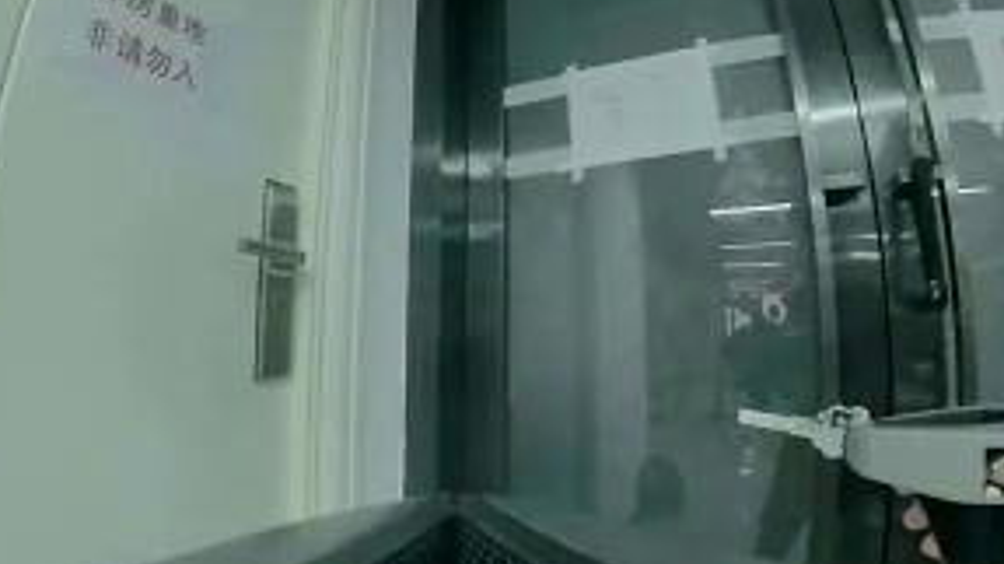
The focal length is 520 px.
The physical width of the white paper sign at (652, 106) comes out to 31.1 centimetres.
